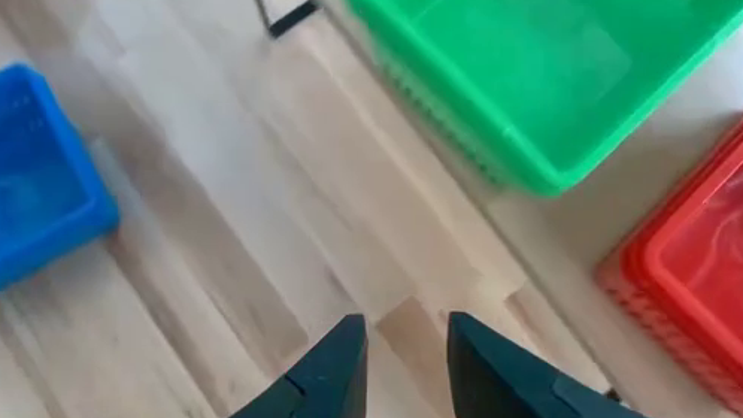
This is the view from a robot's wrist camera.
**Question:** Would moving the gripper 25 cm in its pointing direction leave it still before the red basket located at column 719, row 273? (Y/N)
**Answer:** N

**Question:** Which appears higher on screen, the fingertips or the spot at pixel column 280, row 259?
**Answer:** The spot at pixel column 280, row 259

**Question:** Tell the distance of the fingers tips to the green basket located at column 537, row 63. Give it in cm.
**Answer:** 18.7 cm

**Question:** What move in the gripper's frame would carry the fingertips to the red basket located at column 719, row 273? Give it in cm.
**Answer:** Right by 15.1 cm, down by 3.1 cm and forward by 10.6 cm

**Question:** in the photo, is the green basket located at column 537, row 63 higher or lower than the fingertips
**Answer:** Higher

